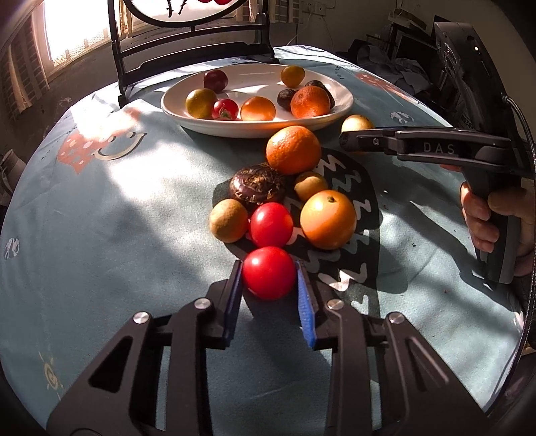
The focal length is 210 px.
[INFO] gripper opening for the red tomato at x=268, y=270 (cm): 3
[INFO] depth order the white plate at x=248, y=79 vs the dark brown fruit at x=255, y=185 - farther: white plate
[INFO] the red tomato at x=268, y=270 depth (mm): 105
